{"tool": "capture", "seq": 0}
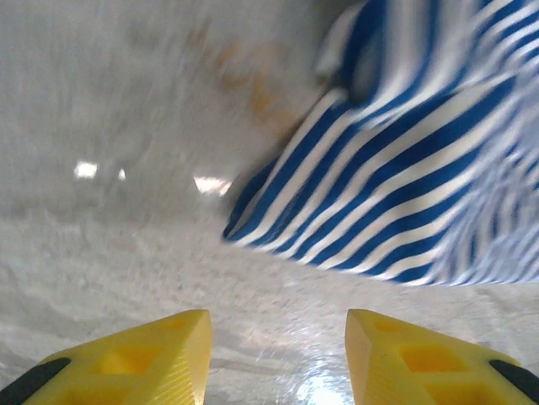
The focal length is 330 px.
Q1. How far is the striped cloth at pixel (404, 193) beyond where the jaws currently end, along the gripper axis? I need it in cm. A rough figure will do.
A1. Looks like 4 centimetres.

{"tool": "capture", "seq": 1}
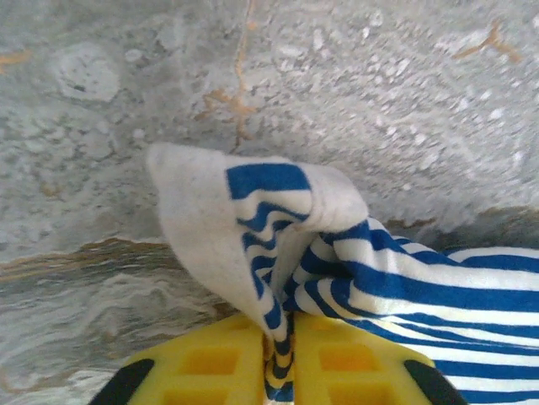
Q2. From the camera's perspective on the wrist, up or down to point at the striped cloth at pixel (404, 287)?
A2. Up, as the camera sees it.

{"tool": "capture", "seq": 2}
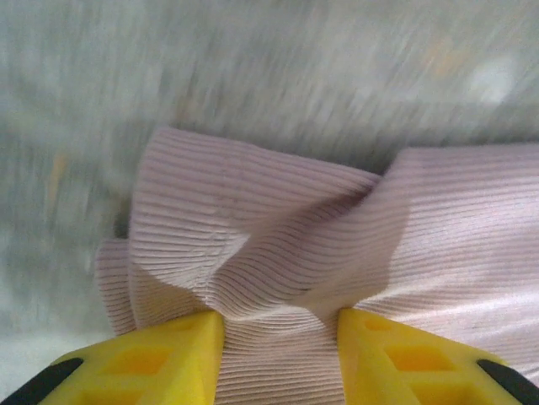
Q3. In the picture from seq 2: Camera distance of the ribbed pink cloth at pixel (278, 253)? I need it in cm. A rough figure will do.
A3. I'd say 8 centimetres.

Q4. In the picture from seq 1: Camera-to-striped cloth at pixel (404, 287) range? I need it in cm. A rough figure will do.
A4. That's 8 centimetres.

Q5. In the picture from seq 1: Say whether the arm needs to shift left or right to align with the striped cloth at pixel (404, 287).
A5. It's right for the striped cloth at pixel (404, 287).

